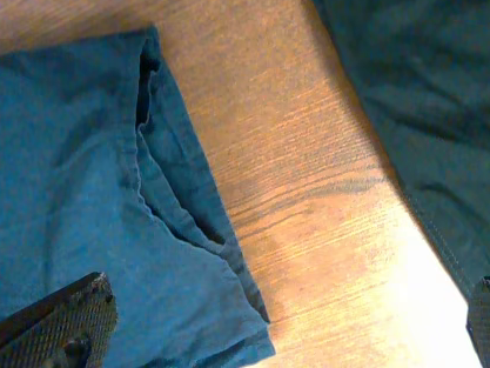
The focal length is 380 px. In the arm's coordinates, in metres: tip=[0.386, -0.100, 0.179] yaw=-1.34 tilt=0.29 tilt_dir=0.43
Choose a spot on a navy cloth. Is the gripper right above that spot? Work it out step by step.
Navy cloth: at (68, 189)
Going straight down, the gripper lands at: (308, 166)
Gap right in the picture ≈ -0.169 m
Gap up in the picture ≈ -0.016 m
Picture right, in the arm's axes = (cos(yaw), sin(yaw)) = (cos(-1.34), sin(-1.34)) = (0.229, -0.973)
Picture up, in the arm's axes = (-sin(yaw), cos(yaw)) = (0.973, 0.229)
Move = gap right × picture right + gap up × picture up = -0.169 × (0.229, -0.973) + (-0.016) × (0.973, 0.229) = (-0.054, 0.161) m
Goal = tip + move = (0.386, -0.100) + (-0.054, 0.161) = (0.332, 0.061) m
Length of the move = √((-0.054)² + 0.161²) = 0.170 m
Lined up (within 0.02 m)? 0.170 ≥ 0.02, so no
